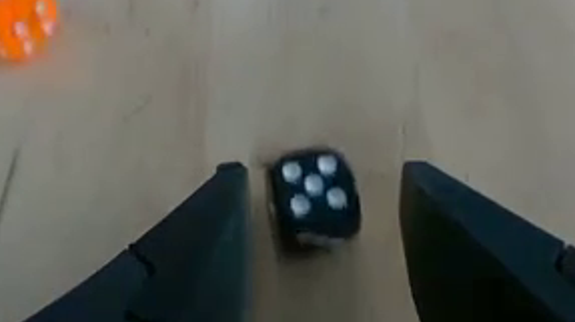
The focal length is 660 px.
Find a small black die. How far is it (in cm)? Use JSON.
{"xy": [309, 175], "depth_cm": 10.7}
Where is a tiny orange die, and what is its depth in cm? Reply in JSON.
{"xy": [7, 5], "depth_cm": 12.6}
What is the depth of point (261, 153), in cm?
12.4
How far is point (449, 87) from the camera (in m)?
0.134
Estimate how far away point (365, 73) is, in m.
0.135
